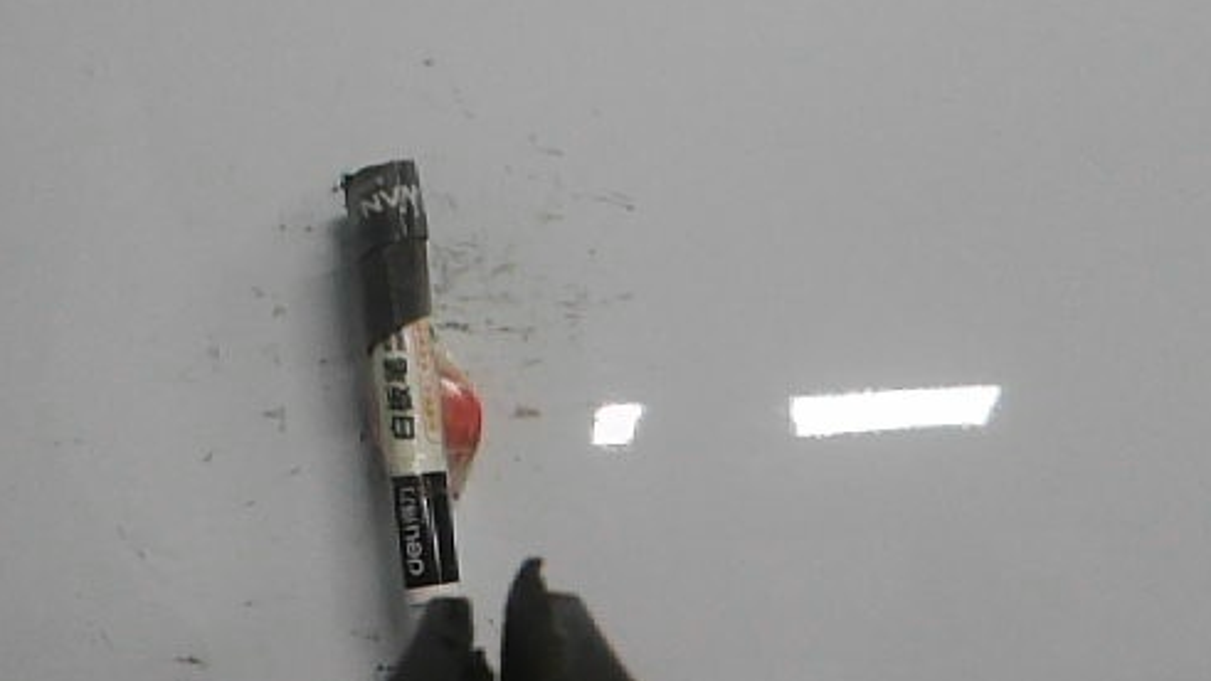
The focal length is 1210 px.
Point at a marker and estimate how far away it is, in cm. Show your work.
Position in the image: (385, 208)
Edges: (373, 386), (439, 378)
Size in the image = sqrt((439 - 373)^2 + (386 - 378)^2) = 66 px
Actual size: about 1.7 cm
Depth = focal length * actual size / size in the image = 1210 * 1.7 / 66 = 31.2 cm
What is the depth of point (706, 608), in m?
0.329
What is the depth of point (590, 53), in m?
0.340
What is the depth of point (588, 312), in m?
0.335
